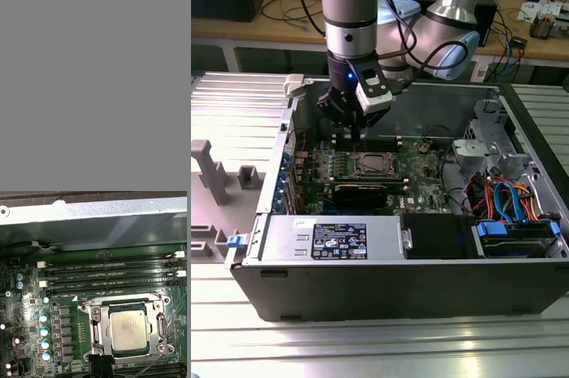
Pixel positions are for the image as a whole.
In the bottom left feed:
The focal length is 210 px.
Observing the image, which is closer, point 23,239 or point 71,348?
point 23,239

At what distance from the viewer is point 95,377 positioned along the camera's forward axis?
0.359 ft

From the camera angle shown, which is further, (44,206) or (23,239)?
(23,239)

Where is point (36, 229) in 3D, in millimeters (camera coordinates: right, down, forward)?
(-41, -40, 146)

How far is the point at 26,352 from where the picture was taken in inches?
9.01

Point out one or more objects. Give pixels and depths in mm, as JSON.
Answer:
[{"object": "thin metal lever", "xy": [150, 365], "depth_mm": 236}, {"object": "cpu cover", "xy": [98, 326], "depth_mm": 227}]

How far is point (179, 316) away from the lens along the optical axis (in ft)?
0.79

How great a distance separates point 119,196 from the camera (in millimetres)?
84

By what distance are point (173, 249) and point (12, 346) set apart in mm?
211

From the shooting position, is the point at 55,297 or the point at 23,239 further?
the point at 55,297

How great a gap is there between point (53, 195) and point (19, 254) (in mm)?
153

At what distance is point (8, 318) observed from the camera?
0.743 feet

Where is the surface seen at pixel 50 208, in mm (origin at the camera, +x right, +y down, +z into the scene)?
(-18, -31, 82)

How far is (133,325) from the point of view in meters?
0.23

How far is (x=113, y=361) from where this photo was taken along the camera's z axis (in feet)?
0.47

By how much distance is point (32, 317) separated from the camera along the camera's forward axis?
0.23m

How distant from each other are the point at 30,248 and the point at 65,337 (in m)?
0.10
